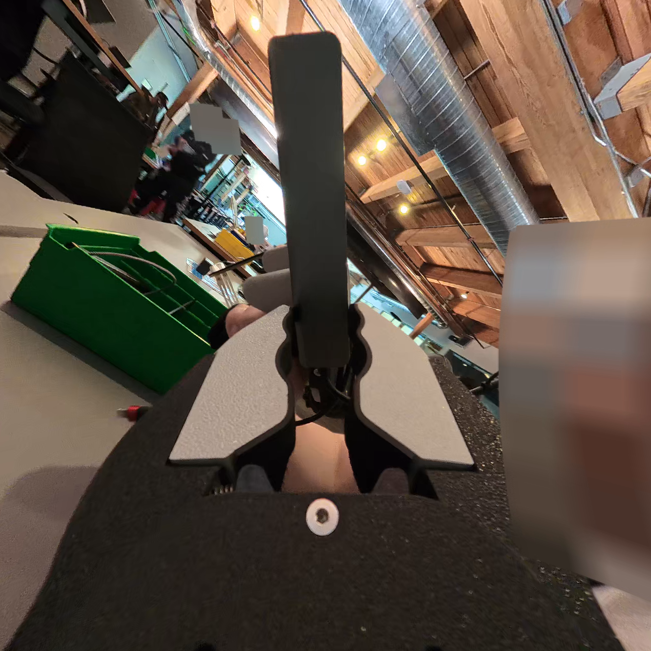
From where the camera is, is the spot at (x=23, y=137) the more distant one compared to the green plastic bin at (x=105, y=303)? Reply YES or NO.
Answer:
YES
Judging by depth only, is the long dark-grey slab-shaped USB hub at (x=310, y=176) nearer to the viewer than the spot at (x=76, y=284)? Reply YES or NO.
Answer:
YES
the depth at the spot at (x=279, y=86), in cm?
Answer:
10.0 centimeters
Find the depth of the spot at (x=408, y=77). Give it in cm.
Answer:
204.4 centimeters
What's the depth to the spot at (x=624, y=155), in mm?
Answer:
2005 millimeters
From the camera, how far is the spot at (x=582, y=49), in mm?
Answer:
1820 millimeters
